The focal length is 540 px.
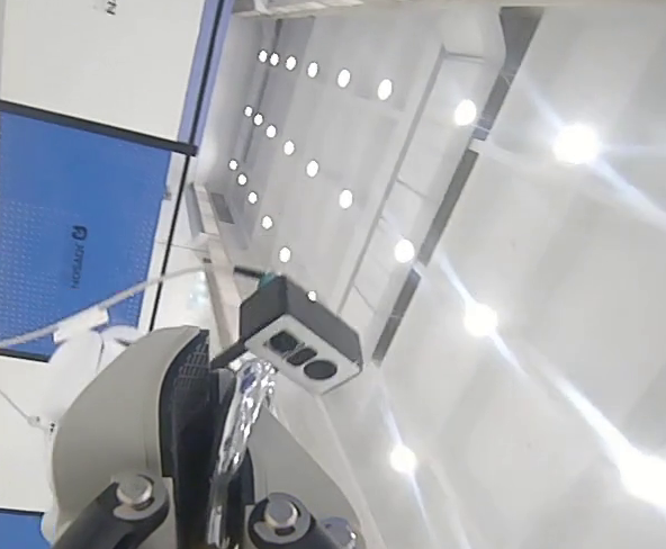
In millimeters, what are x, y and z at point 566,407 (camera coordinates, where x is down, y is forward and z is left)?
(1729, 7382, -2995)

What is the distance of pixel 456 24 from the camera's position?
32.252ft

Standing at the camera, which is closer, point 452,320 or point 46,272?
point 46,272

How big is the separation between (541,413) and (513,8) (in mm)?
6166

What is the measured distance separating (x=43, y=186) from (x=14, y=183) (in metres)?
0.158

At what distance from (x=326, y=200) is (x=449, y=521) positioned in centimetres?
613.9

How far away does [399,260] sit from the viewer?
9865mm

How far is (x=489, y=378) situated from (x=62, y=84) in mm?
7137

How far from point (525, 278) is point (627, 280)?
1331 mm

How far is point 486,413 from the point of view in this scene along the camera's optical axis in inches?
323.58

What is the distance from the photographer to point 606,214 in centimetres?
768.1

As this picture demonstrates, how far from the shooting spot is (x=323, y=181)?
11035 millimetres

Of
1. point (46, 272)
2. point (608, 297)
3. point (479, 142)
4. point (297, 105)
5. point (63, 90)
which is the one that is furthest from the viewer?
point (297, 105)

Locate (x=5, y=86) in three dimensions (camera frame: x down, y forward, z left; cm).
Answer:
(-96.9, 262.0, 162.7)

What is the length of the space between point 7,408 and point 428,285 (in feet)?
23.723

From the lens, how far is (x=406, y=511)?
8491 mm

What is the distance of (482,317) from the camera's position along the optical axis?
339.26 inches

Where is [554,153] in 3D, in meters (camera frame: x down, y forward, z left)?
(-1.594, 8.414, -2.963)

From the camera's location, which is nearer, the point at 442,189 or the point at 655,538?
the point at 655,538

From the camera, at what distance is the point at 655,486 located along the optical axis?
6.403 m

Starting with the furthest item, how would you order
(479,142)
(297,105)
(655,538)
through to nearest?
(297,105) → (479,142) → (655,538)

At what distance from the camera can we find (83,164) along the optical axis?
9.436ft
